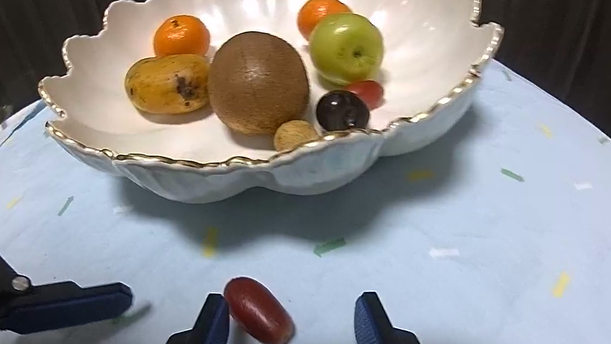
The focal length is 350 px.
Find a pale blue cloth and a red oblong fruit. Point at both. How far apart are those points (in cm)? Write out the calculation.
Pale blue cloth: pixel (570, 276), depth ≈ 12.8 cm
Red oblong fruit: pixel (255, 306), depth ≈ 12.9 cm
Gap in the image plane ≈ 15.0 cm
Depth gap = 12.9 − 12.8 = 0.1 cm
Distance = √(gap in the image plane² + depth gap²) = √(15.0² + 0.1²) = 15.0 cm
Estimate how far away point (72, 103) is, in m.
0.174
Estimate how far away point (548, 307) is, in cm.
12.2
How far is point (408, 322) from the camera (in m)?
0.131
